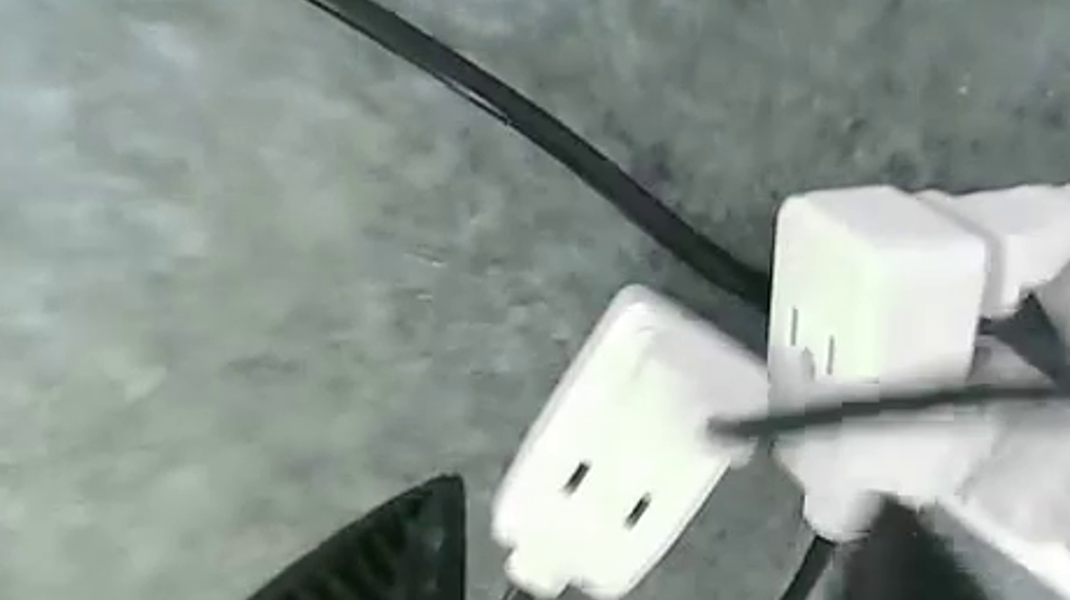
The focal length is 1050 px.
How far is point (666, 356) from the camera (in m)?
0.172
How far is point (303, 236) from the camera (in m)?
0.181
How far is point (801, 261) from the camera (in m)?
0.164
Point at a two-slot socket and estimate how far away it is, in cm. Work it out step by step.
Pixel: (612, 452)
Edges: (533, 597), (712, 328)
Apparent size = √((712 - 533)² + (597 - 328)²) = 323 px
Physical size ≈ 5.8 cm
Distance = focal length · physical size / apparent size = 1050 · 5.8 / 323 = 18.9 cm
